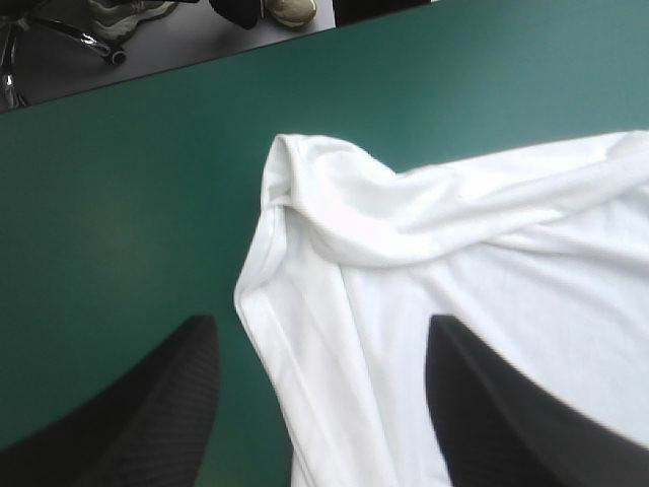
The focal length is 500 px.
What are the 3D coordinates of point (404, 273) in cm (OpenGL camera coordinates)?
(6.1, -4.0, -36.3)

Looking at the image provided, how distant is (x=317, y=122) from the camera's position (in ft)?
1.373

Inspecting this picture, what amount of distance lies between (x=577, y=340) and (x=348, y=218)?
0.175m

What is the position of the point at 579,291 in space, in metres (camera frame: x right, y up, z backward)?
(0.178, -0.050, -0.349)

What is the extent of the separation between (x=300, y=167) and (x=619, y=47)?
0.914ft

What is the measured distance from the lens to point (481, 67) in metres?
0.420

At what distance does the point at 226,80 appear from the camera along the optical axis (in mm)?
444

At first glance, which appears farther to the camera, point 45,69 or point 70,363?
point 45,69

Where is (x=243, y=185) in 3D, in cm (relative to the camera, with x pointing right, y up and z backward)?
(-6.2, 2.7, -40.5)

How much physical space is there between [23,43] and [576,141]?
159.6 centimetres

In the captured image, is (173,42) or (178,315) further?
(173,42)

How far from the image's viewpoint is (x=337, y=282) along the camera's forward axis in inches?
14.40

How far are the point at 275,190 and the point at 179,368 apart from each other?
0.294 m

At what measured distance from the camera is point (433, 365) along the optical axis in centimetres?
11.1

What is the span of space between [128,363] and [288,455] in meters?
0.131

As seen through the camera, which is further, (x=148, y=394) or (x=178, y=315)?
(x=178, y=315)

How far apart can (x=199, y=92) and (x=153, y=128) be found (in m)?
0.050

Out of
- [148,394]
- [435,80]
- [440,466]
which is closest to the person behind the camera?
[148,394]

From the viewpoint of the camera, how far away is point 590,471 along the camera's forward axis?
2.40 inches

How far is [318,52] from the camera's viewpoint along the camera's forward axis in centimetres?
44.5

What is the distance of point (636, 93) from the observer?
1.298 feet

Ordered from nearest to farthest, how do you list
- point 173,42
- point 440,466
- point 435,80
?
point 440,466 → point 435,80 → point 173,42

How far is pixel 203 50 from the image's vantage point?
141.4cm
